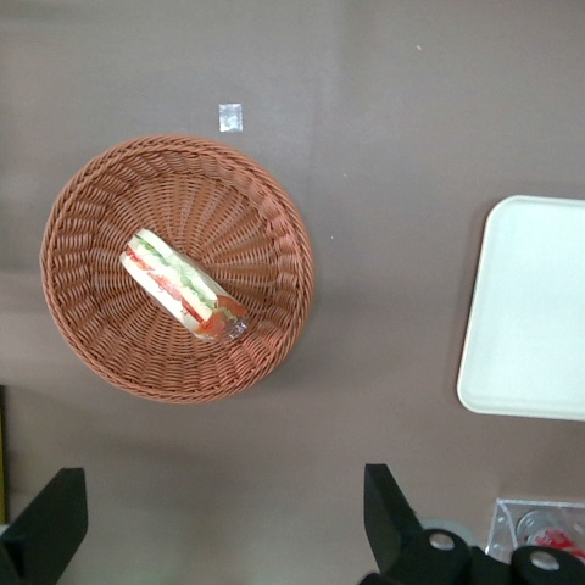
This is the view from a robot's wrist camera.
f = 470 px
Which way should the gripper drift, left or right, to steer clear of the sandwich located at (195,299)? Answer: right
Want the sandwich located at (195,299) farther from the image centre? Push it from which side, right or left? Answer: right
